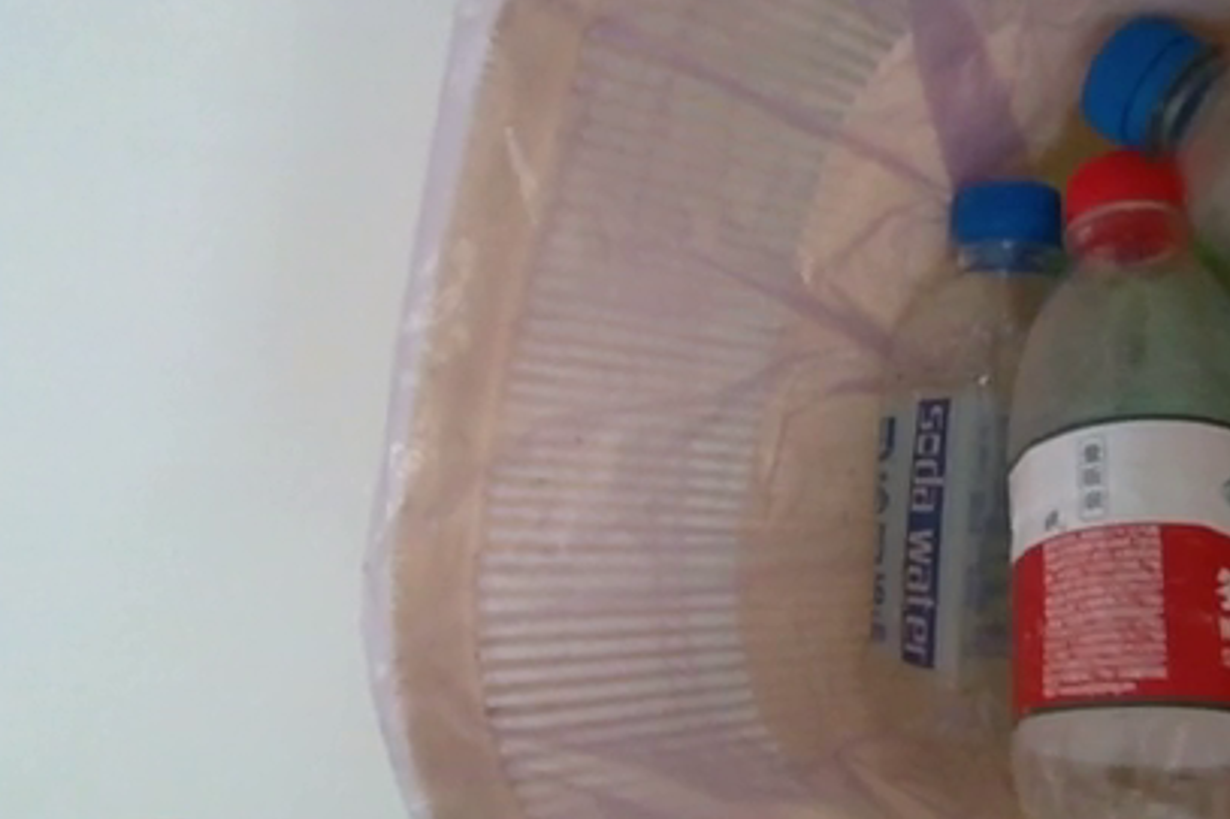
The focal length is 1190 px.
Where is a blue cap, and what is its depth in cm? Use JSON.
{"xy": [1146, 55], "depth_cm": 29.1}
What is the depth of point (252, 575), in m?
0.51
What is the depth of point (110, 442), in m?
0.45
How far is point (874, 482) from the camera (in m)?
0.35
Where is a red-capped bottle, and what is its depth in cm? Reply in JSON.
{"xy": [1155, 663], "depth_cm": 24.4}
